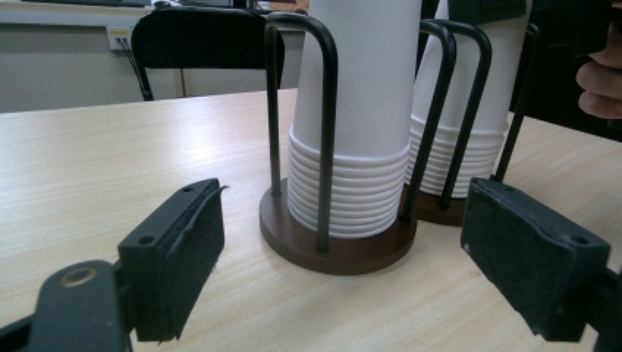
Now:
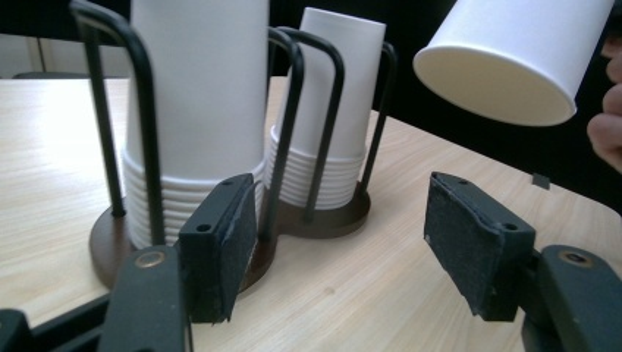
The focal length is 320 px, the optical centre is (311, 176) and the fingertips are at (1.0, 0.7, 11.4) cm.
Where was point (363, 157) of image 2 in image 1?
[501, 142]
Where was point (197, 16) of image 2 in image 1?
[368, 12]
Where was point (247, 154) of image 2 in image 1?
[395, 138]
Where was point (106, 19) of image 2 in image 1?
[301, 20]
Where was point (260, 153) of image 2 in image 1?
[406, 138]
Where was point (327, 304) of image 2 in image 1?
[476, 285]
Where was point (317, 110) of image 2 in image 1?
[458, 97]
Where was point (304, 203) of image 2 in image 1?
[440, 189]
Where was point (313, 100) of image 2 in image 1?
[457, 85]
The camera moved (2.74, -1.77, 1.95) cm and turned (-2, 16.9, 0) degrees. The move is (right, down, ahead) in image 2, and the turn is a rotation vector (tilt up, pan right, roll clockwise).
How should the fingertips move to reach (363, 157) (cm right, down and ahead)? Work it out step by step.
Match in image 1: (501, 142)
Lens distortion: small, but there's too little parallax to triangulate reliably
Estimated depth ≈ 24.4 cm
Right of the camera = (x - centre x) × depth / focal length = (363 - 311) × 24.4 / 320 = 4.0 cm
Down from the camera = (y - centre y) × depth / focal length = (157 - 176) × 24.4 / 320 = -1.4 cm
Offset = (right, down, depth) - fingertips = (4.0, -1.4, 24.4) - (1.0, 0.7, 11.4) = (3.0, -2.1, 13.0) cm
Between the fingers? no
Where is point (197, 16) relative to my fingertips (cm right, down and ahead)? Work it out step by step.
Match in image 1: (368, 12)
Lens distortion: small
With the camera's turn undone = (368, 12) rotated by (2, -16.9, 0) degrees = (273, -1)
Shift in x = 273 - 197 = 76 px
Pixels from centre = 273 - 311 = -38 px
Depth = (focal length × move right - pixels from centre × move ahead) / shift = (320 × 2.74 - (-38) × 1.95) / 76 = (876.8 - (-74.1)) / 76 = 950.9 / 76 = 12.5 cm
Right of the camera = (x - centre x) × depth / focal length = (197 - 311) × 12.5 / 320 = -4.5 cm
Down from the camera = (y - centre y) × depth / focal length = (16 - 176) × 12.5 / 320 = -6.2 cm
Offset = (right, down, depth) - fingertips = (-4.5, -6.2, 12.5) - (1.0, 0.7, 11.4) = (-5.5, -6.9, 1.1) cm
Between the fingers? no
